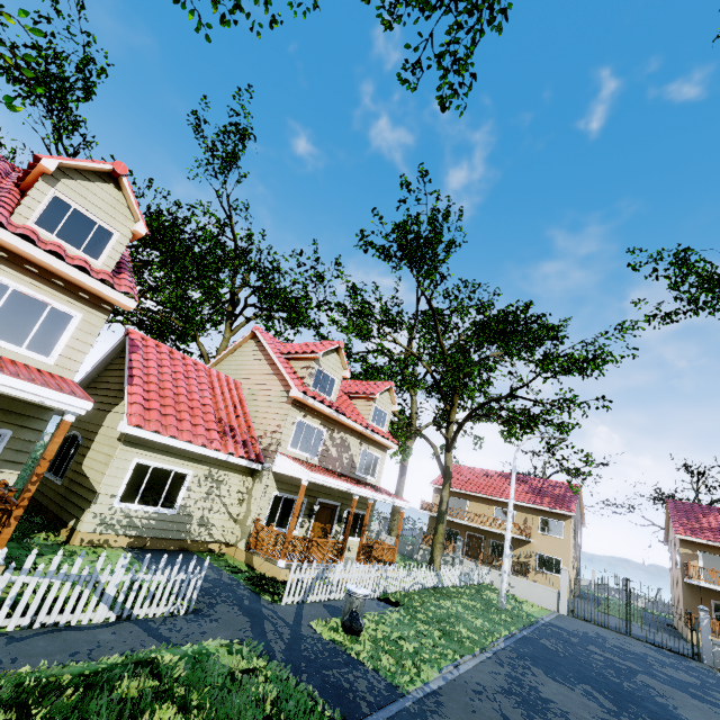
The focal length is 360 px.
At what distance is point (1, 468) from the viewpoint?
308 inches

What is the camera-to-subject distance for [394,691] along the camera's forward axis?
275 inches

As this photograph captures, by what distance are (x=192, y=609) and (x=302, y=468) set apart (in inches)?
217

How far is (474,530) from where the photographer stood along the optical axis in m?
35.4

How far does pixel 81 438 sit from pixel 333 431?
370 inches

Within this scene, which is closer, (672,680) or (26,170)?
(26,170)

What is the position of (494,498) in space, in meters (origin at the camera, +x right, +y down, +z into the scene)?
(13.08, 13.52, 35.03)

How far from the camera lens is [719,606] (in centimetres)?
2500

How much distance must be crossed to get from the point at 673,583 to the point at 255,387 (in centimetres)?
3995

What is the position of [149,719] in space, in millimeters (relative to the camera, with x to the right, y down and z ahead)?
(-2493, 4247, 4254)

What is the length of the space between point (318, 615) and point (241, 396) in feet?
30.9

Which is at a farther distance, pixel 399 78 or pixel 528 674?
pixel 528 674

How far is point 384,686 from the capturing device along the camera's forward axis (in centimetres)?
704

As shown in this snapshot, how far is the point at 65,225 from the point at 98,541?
8441 mm

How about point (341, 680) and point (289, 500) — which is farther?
point (289, 500)

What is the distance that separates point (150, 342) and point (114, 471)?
525cm

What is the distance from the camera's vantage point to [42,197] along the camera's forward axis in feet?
27.7

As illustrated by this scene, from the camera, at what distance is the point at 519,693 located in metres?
8.45

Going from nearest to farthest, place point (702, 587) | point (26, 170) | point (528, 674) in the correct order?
1. point (26, 170)
2. point (528, 674)
3. point (702, 587)

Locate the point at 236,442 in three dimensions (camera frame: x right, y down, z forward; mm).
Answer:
(-4603, 3090, 13453)

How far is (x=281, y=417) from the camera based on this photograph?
14617 millimetres

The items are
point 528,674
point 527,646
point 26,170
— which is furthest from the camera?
point 527,646

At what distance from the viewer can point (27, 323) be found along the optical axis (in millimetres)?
8242
